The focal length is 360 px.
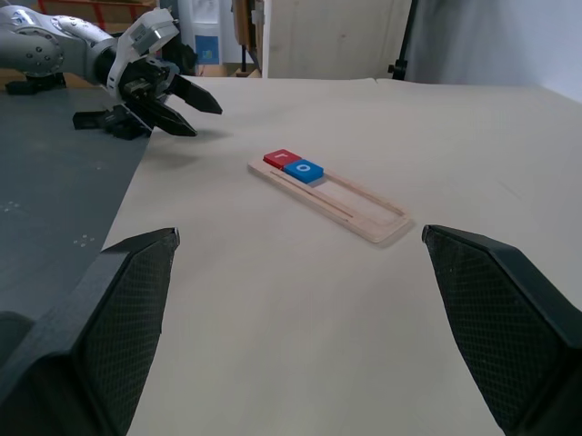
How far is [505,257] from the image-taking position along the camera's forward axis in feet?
0.24

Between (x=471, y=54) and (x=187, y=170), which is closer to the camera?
(x=187, y=170)

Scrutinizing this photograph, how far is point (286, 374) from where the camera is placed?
18.9cm

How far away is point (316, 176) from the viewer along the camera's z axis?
368 mm

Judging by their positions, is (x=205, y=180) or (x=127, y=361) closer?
(x=127, y=361)

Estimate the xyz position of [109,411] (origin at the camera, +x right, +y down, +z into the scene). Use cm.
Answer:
(-3.1, 3.4, 6.3)

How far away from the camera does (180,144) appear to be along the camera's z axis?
446mm

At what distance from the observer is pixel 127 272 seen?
0.228ft

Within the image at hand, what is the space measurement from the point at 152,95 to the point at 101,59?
64 mm

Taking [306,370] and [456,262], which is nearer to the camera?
[456,262]

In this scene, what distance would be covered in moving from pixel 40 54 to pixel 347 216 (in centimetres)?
34.7

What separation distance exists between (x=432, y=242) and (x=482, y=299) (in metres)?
0.03

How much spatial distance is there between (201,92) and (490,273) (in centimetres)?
43.6

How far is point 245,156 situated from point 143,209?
5.62 inches

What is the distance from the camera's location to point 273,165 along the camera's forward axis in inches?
15.18

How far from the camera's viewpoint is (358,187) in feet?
1.15

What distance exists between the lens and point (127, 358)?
0.07 meters

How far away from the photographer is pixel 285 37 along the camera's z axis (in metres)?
1.06

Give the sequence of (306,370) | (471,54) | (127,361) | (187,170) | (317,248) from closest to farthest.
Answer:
(127,361)
(306,370)
(317,248)
(187,170)
(471,54)

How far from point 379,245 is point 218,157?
8.79 inches

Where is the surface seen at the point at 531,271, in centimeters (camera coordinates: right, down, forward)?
(4.9, 1.1, 7.0)

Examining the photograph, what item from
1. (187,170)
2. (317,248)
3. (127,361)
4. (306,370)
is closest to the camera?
(127,361)

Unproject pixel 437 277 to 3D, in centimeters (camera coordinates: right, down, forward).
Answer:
(4.2, 1.7, 10.0)
